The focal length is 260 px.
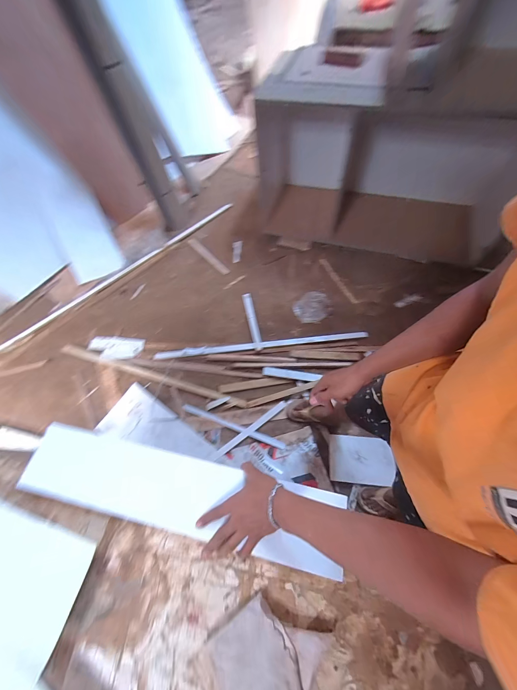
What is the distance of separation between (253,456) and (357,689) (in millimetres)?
856

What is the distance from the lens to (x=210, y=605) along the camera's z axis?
44.2 cm

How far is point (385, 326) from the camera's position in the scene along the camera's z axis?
1.470m

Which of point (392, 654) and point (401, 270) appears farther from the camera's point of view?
point (401, 270)

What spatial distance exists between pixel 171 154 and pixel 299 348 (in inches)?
75.02

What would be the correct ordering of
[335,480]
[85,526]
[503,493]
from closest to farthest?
[503,493], [85,526], [335,480]

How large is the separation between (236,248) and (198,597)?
1801 mm

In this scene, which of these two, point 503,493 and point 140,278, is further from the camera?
point 140,278

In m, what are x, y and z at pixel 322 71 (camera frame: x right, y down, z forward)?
(0.317, -1.351, 1.265)

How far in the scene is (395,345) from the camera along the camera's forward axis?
48.7 centimetres

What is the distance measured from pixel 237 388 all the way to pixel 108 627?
990 mm

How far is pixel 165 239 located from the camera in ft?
6.882

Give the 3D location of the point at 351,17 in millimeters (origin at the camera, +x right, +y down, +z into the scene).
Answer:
(528, -1856, 1448)

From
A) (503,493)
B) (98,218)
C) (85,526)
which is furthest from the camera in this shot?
(98,218)

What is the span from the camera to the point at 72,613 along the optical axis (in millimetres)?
440

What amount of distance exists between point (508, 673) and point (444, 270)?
1.802 metres

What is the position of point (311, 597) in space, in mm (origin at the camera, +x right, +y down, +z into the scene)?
(90, 429, 434)

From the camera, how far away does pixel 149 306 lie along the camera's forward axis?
1684 millimetres

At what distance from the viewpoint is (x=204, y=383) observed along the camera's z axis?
4.633 feet

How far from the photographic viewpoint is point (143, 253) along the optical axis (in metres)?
2.026

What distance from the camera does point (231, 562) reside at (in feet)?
1.525

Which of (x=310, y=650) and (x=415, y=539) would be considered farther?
(x=310, y=650)

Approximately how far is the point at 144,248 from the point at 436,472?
2.209 meters
